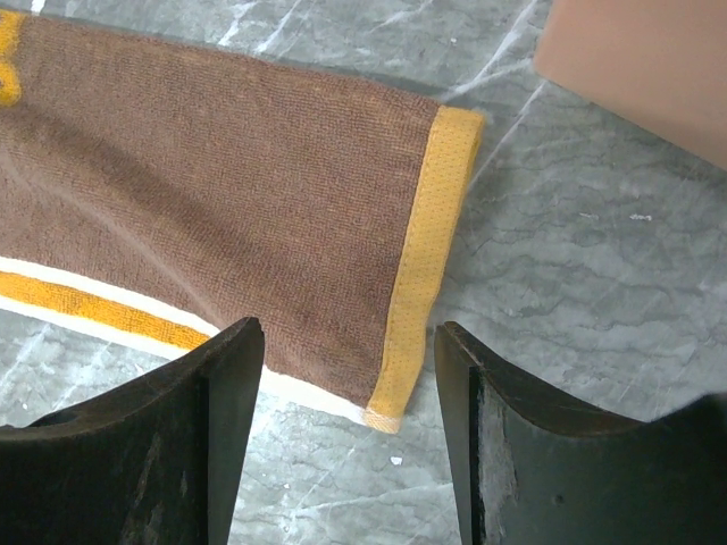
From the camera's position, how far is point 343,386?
0.614ft

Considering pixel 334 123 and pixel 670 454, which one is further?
pixel 334 123

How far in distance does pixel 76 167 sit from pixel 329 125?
107 millimetres

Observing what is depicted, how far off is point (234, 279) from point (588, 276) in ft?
0.434

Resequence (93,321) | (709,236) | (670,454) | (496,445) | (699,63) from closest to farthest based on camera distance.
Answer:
1. (670,454)
2. (496,445)
3. (699,63)
4. (709,236)
5. (93,321)

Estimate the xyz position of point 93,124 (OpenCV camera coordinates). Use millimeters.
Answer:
(-114, -62, 206)

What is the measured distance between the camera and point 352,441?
0.198 meters

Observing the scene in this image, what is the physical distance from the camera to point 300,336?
18.8cm

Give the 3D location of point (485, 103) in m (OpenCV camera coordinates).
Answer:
(0.045, -0.062, 0.180)

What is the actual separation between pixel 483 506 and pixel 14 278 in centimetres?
22.5

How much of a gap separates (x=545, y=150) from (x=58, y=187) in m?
0.195

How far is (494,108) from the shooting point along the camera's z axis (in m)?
0.180

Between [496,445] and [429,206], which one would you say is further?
[429,206]

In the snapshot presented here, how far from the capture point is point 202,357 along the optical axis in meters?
0.109

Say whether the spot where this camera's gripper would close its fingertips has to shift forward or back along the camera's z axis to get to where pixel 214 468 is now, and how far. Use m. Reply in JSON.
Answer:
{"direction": "back", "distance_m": 0.046}

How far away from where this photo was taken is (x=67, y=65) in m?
0.208

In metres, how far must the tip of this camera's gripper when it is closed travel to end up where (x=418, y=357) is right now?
0.045

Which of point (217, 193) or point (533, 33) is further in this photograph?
point (217, 193)

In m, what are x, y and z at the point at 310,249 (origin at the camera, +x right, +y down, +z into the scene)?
(-0.020, -0.009, 0.190)

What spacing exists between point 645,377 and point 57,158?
245 millimetres

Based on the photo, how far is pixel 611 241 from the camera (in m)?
0.175

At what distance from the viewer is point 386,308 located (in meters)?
0.185

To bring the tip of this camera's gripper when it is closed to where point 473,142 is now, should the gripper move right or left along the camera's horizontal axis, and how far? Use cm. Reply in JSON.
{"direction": "right", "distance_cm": 4.3}

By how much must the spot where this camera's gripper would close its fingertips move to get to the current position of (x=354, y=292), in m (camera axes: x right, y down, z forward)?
(0.002, -0.010, 0.038)

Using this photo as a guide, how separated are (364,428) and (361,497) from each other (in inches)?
1.13

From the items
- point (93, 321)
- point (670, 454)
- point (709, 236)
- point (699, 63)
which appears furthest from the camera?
point (93, 321)

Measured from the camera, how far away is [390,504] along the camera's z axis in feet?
0.643
